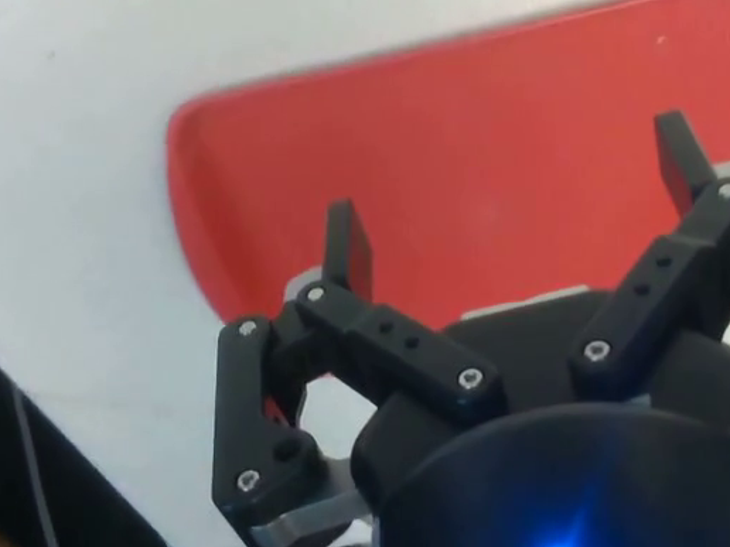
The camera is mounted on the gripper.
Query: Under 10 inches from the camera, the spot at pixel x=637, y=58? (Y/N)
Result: N
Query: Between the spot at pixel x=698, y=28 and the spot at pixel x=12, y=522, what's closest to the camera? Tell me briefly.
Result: The nearer one is the spot at pixel x=698, y=28.
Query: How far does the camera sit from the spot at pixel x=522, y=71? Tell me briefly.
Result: Approximately 19.2 inches.
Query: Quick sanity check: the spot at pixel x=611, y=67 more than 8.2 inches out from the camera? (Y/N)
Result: Y
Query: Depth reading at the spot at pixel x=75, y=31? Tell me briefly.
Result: I'd estimate 18.6 inches.
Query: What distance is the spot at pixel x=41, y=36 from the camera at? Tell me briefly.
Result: Roughly 18.7 inches.
